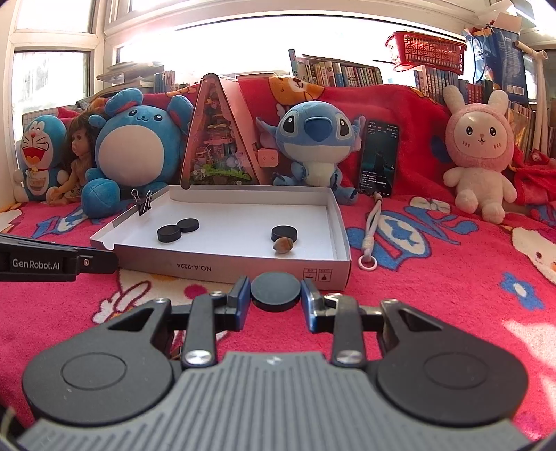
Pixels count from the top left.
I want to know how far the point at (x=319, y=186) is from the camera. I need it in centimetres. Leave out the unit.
46.6
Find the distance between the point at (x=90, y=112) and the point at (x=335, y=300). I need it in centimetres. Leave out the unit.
65.4
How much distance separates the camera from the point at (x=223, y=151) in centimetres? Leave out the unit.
49.2
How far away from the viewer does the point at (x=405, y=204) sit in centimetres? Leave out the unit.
46.4
